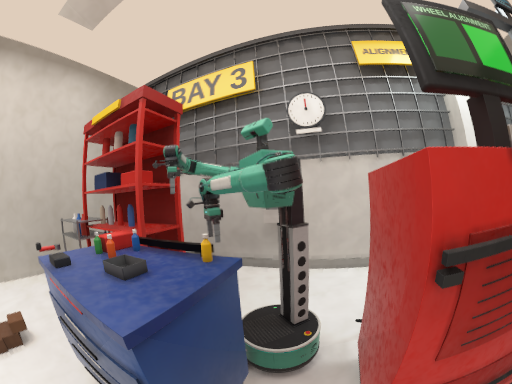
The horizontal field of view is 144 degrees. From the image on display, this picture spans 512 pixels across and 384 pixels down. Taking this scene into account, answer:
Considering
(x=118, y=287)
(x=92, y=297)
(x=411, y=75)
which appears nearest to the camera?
(x=92, y=297)

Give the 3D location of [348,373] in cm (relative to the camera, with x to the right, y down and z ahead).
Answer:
(58.6, 114.9, 82.4)

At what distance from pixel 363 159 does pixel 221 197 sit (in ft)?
7.673

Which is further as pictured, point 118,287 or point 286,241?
point 286,241

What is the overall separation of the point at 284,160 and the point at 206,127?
3.386 metres

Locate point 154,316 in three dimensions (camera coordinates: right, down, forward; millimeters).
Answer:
(-238, 292, 373)

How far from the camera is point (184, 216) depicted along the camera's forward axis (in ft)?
12.071

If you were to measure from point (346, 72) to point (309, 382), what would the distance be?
3807 mm

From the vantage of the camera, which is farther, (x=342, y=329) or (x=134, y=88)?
(x=134, y=88)

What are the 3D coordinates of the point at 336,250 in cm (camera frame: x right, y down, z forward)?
(119.4, 86.8, 277.0)

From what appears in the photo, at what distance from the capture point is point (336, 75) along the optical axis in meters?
2.749

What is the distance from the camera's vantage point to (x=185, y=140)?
143.49 inches

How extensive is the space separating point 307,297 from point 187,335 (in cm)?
93.5

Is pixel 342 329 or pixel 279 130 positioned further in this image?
pixel 279 130

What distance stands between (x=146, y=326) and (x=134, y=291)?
194 mm

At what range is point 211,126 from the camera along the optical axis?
351.3cm

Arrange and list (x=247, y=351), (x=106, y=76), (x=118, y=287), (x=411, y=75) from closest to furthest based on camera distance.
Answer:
1. (x=118, y=287)
2. (x=247, y=351)
3. (x=411, y=75)
4. (x=106, y=76)

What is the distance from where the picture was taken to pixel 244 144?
319.8cm

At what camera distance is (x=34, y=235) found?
1.902 m

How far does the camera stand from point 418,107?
87.85 inches

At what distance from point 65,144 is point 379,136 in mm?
5475

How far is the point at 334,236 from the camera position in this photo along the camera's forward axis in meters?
2.783

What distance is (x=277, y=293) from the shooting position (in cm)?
216.9
